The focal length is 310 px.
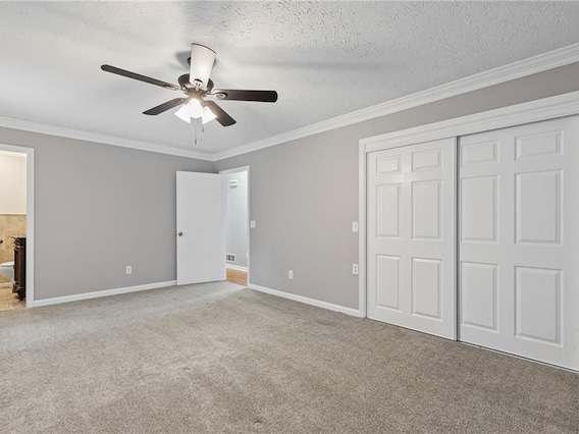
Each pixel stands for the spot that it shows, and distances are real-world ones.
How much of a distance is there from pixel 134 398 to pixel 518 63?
3787 mm

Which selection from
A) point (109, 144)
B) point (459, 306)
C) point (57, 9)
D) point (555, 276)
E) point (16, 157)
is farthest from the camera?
point (16, 157)

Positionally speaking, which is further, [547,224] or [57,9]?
[547,224]

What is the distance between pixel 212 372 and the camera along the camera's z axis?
236cm

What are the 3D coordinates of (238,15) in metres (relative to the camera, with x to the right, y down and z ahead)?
(-0.32, -1.25, 1.93)

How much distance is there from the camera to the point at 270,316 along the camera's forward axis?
3765 millimetres

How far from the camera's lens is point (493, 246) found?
285cm

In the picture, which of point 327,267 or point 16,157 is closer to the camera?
point 327,267

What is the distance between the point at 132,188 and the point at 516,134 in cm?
498

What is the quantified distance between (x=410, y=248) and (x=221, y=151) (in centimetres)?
375

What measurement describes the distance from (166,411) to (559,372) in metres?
2.82

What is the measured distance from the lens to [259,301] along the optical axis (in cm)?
445

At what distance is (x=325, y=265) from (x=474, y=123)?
2271 millimetres

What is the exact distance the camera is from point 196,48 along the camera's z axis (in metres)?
2.19

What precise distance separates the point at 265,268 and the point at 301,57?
3.31 m

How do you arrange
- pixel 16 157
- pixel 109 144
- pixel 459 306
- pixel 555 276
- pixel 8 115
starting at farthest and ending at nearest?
pixel 16 157 > pixel 109 144 > pixel 8 115 > pixel 459 306 > pixel 555 276

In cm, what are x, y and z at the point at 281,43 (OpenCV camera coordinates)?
(-6, -125, 225)

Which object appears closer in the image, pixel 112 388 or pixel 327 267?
pixel 112 388

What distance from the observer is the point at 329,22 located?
6.68 ft

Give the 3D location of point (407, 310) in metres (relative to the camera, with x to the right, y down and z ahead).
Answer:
(1.25, 1.00, 3.41)

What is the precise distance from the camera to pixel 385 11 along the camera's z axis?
194 centimetres

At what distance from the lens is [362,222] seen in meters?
3.74

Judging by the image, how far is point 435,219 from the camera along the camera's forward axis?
320cm
